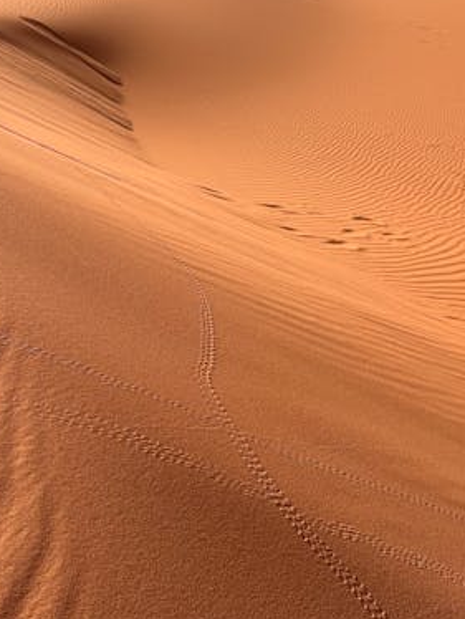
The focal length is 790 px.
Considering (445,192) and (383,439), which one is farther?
(445,192)

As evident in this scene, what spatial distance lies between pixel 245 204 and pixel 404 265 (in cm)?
143

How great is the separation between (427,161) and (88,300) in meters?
6.55

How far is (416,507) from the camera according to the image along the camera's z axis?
2554 mm

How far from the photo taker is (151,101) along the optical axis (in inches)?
368

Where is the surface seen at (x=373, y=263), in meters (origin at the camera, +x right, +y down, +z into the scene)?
(1.10, -0.36, 6.22)

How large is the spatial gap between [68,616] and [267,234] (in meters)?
4.09

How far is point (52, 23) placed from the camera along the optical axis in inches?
387

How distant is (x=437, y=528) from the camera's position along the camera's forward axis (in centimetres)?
251

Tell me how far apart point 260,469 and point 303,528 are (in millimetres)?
217

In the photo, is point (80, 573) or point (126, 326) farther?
point (126, 326)

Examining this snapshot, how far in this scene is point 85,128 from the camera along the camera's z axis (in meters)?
6.67

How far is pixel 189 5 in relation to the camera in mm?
11284

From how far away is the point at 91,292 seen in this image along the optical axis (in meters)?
2.78

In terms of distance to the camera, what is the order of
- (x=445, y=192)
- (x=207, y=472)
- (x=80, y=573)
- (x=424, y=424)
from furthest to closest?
(x=445, y=192) > (x=424, y=424) > (x=207, y=472) > (x=80, y=573)

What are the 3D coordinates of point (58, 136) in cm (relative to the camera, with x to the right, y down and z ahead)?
(-123, -122, 547)

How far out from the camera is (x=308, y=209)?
23.6ft

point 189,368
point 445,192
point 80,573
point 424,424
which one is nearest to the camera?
point 80,573

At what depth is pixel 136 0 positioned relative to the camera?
432 inches

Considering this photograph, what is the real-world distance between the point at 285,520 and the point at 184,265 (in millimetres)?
1606

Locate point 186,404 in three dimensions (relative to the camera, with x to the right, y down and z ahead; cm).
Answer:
(-14, 29, 241)

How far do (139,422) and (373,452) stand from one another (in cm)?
91

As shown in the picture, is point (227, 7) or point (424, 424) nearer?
point (424, 424)
